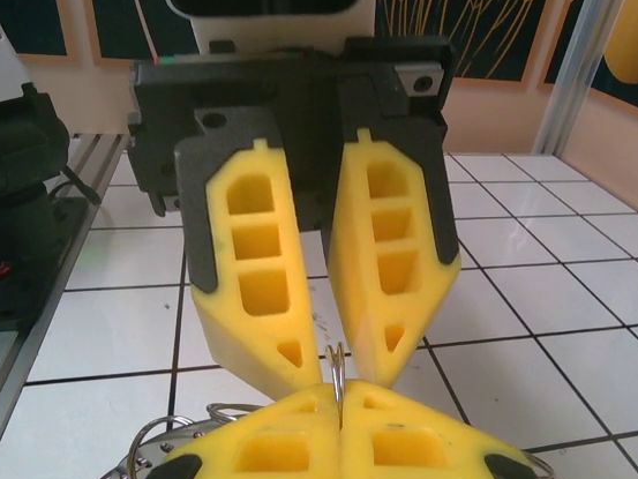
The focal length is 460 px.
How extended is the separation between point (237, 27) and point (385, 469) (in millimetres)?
115

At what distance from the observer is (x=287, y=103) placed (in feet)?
0.42

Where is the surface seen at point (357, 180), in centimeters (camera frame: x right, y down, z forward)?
(1.0, -1.5, 11.4)

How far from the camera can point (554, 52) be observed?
0.75 meters

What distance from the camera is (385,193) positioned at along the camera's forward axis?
0.12 m

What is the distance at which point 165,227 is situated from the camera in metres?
0.49

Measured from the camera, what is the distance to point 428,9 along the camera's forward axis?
0.68 meters

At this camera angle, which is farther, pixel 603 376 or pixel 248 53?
pixel 603 376

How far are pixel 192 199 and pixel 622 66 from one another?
2.652 feet

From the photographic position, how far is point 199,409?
30.8 cm

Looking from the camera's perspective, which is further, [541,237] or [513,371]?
[541,237]

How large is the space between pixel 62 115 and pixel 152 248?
1.146ft

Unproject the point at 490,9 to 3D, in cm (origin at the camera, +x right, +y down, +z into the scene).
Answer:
(26.6, -35.5, 69.2)

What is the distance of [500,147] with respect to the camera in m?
0.82

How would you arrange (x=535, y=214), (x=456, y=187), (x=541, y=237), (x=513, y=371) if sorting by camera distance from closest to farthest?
(x=513, y=371) < (x=541, y=237) < (x=535, y=214) < (x=456, y=187)

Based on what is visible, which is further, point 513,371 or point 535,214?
point 535,214

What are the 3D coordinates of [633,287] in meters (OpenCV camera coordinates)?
(0.331, 0.051, 0.465)

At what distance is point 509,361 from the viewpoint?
366 mm

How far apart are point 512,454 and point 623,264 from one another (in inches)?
21.36

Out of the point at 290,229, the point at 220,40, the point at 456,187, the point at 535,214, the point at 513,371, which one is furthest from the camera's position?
the point at 456,187

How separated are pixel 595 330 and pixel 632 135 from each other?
42.4cm

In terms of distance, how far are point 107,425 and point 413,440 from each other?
28.2cm

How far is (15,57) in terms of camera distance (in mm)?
342
